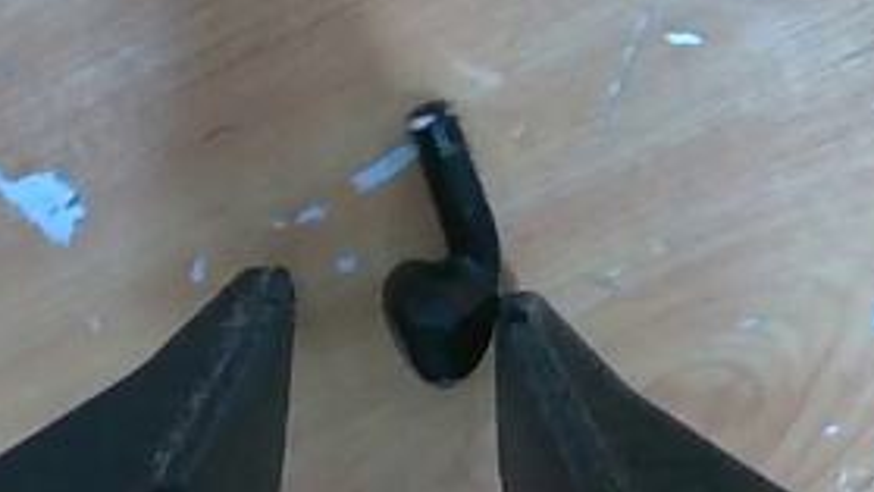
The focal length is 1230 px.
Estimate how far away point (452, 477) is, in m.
0.159
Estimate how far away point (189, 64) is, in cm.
14.3
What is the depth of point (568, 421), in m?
0.098
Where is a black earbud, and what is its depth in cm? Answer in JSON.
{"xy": [455, 249], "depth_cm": 14.9}
